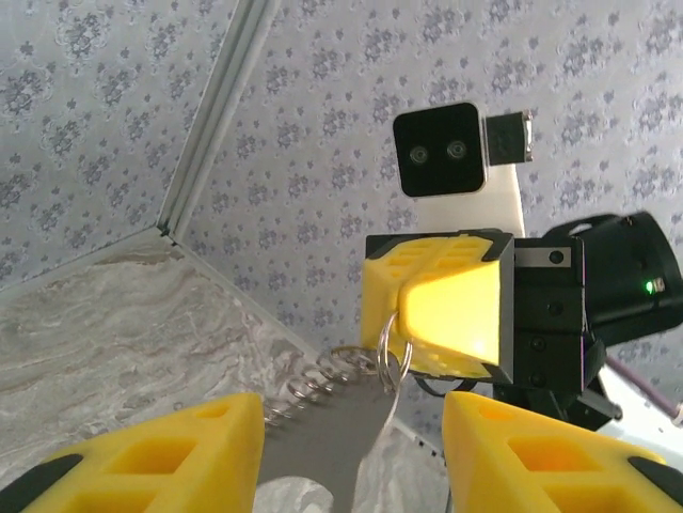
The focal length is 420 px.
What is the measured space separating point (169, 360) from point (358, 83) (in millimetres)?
501

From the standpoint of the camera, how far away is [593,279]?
24.3 cm

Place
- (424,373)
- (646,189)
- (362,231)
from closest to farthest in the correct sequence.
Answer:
(424,373), (646,189), (362,231)

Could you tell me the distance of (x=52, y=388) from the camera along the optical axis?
0.515 m

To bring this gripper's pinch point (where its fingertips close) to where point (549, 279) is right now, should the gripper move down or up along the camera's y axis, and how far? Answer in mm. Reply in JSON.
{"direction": "up", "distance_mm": 25}

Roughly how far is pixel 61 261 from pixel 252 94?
40.3 centimetres

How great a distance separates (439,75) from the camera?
58.2 centimetres

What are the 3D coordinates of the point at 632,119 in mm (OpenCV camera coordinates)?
(359, -173, 520)

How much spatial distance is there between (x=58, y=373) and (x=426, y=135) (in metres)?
0.564

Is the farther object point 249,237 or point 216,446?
point 249,237

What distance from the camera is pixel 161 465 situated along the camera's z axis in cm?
7.3

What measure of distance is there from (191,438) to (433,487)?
0.752 meters

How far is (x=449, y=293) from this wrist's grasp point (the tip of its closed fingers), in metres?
0.054

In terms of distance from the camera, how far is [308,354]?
0.776 m

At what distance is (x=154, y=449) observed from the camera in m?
0.072

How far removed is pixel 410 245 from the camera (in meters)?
0.175

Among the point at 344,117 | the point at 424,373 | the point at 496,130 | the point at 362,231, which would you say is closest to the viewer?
the point at 424,373

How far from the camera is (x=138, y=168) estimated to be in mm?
668

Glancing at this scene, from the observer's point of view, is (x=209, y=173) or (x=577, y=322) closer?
(x=577, y=322)

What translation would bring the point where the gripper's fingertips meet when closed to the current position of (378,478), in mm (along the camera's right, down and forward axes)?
(49, 317, 572)

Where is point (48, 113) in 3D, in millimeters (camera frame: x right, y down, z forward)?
(-335, -161, 465)

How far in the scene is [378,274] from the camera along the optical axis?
0.143m

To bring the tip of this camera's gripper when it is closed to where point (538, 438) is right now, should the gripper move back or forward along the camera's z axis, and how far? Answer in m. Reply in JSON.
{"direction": "back", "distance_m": 0.022}

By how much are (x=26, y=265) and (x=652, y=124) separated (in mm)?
860

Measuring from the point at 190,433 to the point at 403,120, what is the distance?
0.169m

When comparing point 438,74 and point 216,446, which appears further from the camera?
point 438,74

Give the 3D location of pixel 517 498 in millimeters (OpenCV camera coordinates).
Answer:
(23, 32, 55)
